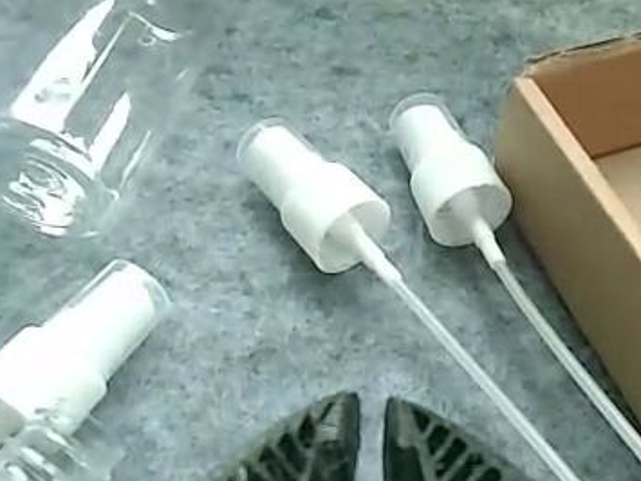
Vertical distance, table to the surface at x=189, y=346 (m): 0.000
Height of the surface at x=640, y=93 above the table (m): 0.023
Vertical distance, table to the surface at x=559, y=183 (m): 0.033
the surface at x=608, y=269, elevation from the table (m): 0.029
